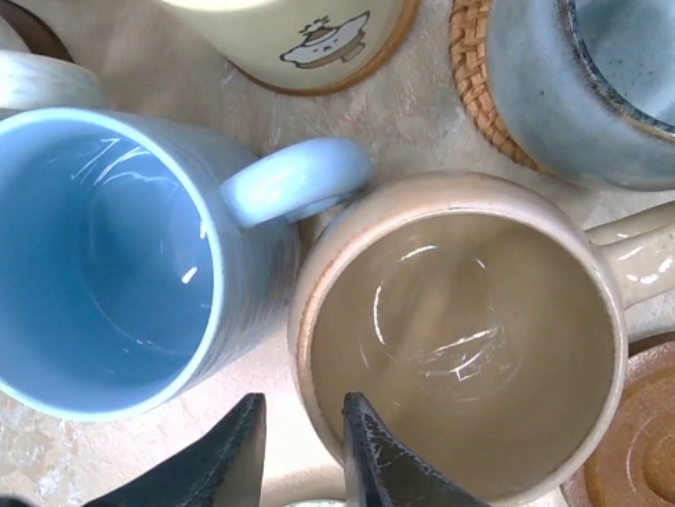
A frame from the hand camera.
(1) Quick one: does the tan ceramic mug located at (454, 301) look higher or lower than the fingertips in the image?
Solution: Higher.
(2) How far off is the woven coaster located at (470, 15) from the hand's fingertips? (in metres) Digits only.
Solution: 0.162
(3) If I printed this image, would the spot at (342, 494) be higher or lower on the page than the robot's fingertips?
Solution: Lower.
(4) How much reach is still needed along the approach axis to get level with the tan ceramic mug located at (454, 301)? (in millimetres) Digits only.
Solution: 67
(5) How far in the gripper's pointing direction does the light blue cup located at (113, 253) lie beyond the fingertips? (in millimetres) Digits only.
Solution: 94
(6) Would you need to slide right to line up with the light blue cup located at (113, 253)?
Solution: No.
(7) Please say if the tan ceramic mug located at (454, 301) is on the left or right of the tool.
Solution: right
